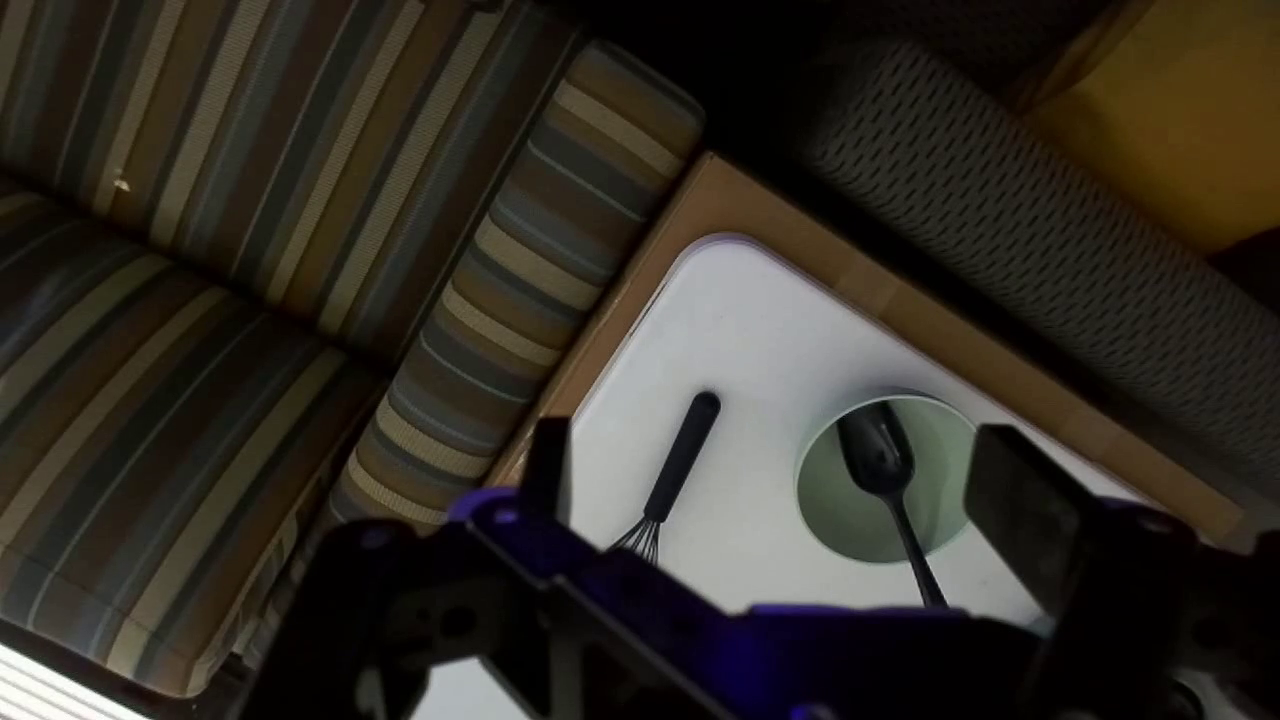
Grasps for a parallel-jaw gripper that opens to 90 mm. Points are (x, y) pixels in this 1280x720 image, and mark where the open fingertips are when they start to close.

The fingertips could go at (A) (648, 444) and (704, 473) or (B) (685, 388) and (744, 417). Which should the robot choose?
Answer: A

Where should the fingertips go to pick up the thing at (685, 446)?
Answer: [[656, 444], [702, 461]]

